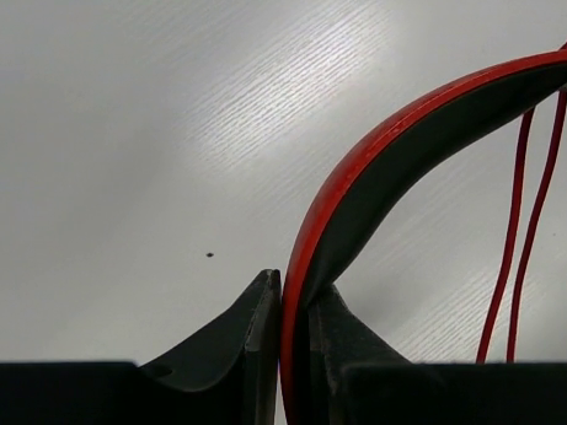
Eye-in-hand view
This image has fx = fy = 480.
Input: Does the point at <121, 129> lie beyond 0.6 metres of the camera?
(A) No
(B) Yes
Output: (A)
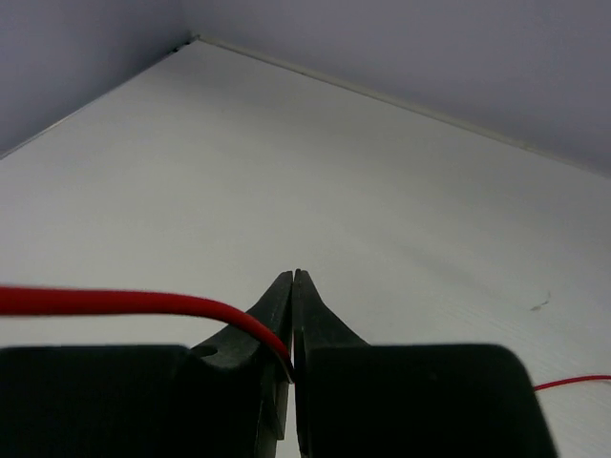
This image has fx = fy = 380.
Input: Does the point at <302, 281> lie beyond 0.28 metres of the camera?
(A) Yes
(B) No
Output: (B)
